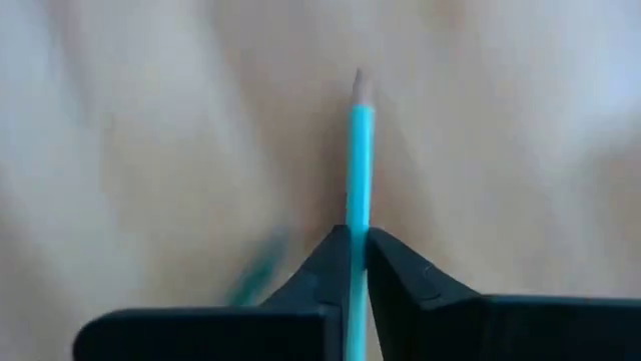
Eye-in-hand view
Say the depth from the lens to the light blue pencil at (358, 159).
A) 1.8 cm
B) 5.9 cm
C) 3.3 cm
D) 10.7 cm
D
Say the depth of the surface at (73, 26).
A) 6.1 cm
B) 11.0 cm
B
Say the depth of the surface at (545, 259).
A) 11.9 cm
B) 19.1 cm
A
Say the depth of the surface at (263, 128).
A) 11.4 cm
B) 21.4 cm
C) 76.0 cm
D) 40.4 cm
A
